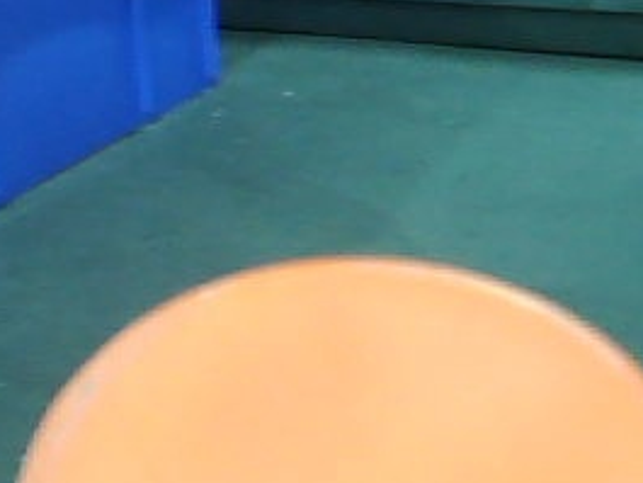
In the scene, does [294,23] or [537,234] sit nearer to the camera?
[537,234]

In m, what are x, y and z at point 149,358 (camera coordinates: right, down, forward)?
(-0.013, 0.009, 0.088)

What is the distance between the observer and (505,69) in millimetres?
1078

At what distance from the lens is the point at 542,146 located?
2.968 ft

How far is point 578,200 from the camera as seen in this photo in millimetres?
810

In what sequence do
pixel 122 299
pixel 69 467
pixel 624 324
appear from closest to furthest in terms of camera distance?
pixel 69 467 → pixel 624 324 → pixel 122 299

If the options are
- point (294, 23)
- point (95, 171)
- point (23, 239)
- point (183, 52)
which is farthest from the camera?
point (294, 23)

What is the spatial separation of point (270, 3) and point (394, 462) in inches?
46.40

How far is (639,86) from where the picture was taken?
1011 millimetres

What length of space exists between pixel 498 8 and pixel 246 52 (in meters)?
0.249

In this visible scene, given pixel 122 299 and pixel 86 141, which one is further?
pixel 86 141

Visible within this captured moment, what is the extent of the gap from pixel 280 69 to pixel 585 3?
11.15 inches

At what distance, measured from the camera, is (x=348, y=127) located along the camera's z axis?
0.975 metres

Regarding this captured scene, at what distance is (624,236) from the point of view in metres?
0.756

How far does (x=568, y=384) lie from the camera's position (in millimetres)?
85

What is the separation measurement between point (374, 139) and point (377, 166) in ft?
0.173

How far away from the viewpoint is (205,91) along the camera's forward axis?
1.082m

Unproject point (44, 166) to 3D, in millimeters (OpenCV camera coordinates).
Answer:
(-208, -56, 908)

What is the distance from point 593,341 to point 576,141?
2.746ft

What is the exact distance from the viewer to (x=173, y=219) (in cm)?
83.2

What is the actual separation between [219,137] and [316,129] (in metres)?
0.079

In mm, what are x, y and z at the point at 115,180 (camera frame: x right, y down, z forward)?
(-155, -45, 906)
